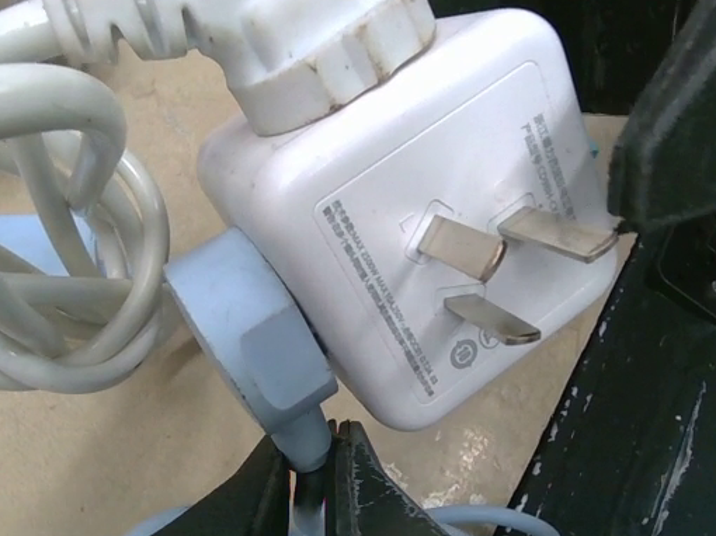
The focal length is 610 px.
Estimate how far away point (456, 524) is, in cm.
24.5
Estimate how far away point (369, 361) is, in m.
0.10
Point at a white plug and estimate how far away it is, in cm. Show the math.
Location: (419, 208)
Edges: (296, 298), (575, 94)
Size in the image = √((575 − 296)² + (298 − 94)²) = 346 px
Physical size ≈ 5.5 cm
Distance from the camera = focal length × physical size / size in the image = 610 × 5.5 / 346 = 9.7 cm
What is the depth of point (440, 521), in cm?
23.9
